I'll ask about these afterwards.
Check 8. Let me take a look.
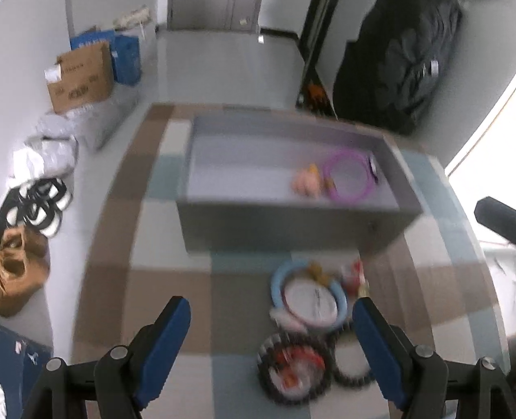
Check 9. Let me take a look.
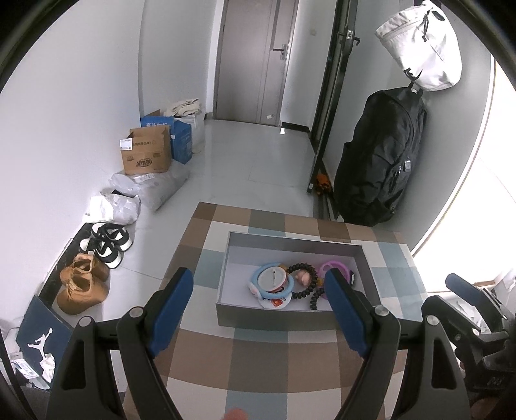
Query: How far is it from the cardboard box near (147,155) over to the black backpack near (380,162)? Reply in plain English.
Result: It's about 1039 mm.
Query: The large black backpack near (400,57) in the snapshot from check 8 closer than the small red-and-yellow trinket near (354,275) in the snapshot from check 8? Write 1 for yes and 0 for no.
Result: 0
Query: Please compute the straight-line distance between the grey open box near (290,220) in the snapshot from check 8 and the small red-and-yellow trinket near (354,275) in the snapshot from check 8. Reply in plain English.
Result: Straight line: 70 mm.
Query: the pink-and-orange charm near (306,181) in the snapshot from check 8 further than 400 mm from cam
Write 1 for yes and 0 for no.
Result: 0
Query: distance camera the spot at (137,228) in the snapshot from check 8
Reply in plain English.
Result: 192 mm, roughly.
